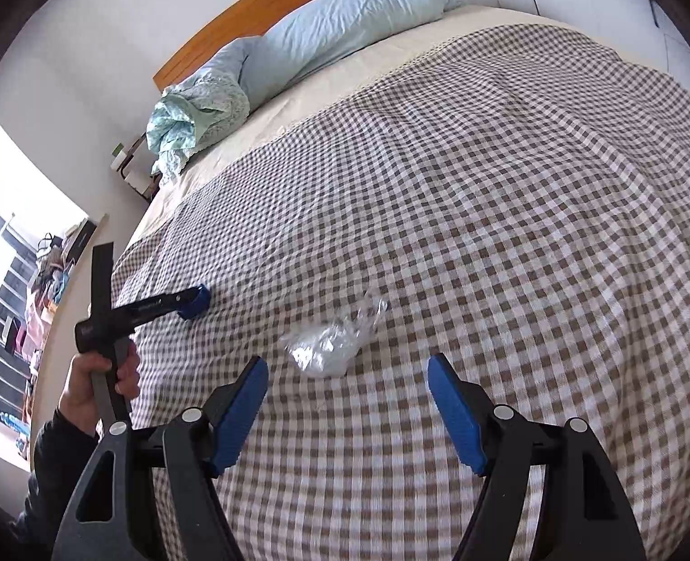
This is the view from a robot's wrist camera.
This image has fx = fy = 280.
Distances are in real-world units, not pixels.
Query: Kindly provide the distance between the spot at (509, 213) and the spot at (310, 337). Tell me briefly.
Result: About 17.6 cm, straight-line.
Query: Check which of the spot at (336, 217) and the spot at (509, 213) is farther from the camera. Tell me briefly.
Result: My answer is the spot at (336, 217).
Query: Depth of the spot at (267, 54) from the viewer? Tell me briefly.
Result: The depth is 74.5 cm.
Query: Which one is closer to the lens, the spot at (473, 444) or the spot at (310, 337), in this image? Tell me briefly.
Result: I'd say the spot at (473, 444).
